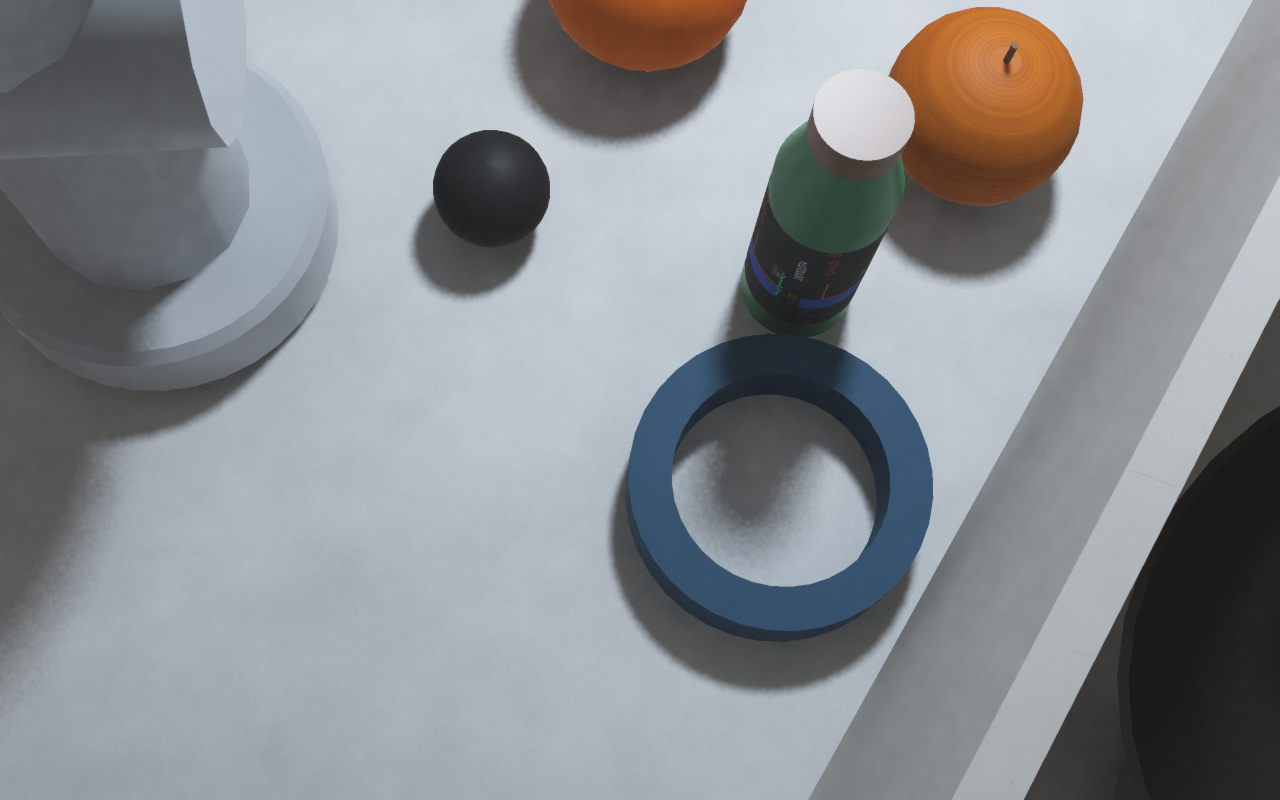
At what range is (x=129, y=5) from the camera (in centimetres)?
36.2

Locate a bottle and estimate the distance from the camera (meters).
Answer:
[828, 204], 0.463 meters

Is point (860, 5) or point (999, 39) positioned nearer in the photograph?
point (999, 39)

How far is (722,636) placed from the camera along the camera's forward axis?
0.527m

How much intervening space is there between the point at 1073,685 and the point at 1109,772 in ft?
0.763

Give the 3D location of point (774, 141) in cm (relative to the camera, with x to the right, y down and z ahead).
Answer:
(5.2, -10.1, 58.6)

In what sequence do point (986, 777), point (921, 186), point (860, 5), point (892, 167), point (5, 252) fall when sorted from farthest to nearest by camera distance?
point (860, 5) → point (921, 186) → point (5, 252) → point (892, 167) → point (986, 777)

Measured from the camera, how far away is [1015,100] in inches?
20.61

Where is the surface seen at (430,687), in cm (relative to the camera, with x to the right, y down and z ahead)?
(-7.2, 9.9, 51.6)

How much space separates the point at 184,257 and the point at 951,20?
0.281 m

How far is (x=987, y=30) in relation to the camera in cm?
53.1

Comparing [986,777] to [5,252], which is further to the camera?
[5,252]

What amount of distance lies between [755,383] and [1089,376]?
0.130m

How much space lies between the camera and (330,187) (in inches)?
21.45

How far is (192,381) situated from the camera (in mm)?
535

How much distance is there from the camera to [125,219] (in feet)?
1.536

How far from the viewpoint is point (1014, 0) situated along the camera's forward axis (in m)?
0.611

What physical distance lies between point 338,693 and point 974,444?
244mm
